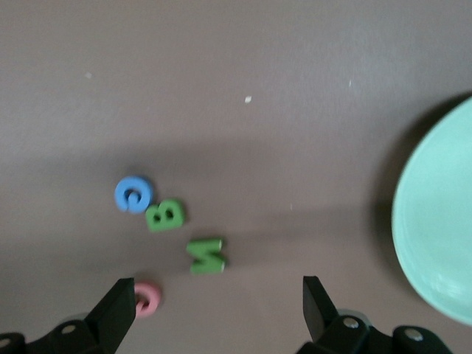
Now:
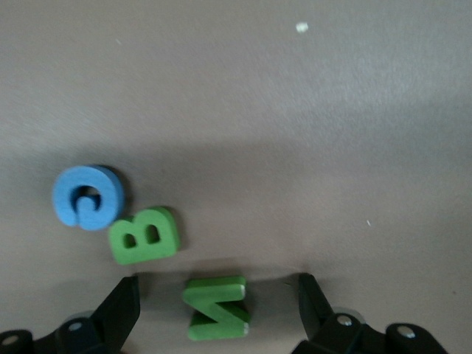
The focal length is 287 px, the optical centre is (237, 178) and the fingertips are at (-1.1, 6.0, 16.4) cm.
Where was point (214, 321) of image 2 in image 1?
[204, 264]
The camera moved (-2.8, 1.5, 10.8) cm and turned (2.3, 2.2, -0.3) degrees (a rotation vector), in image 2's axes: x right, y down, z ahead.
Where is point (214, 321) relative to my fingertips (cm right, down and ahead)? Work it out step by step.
In image 1: (204, 264)
Lens distortion: small
Corrected for the turn = (204, 264) rotated by (-2.3, -2.2, 0.3) degrees = (192, 277)
Disparity in y = 277 - 321 = -44 px
Pixels from centre = 277 - 178 = 99 px
Depth = (focal length · move down - pixels from centre · move ahead) / disparity = (287 · 1.5 - 99 · 10.8) / (-44) = (430.5 - 1069.2) / (-44) = -638.7 / (-44) = 14.5 cm
Right of the camera = (x - centre x) · depth / focal length = (214 - 237) · 14.5 / 287 = -1.2 cm
Down from the camera = (y - centre y) · depth / focal length = (321 - 178) · 14.5 / 287 = 7.2 cm
Offset = (right, down, depth) - fingertips = (-1.2, 7.2, 14.5) - (-1.1, 6.0, 16.4) = (-0.1, 1.2, -1.9) cm
Between the fingers? maybe
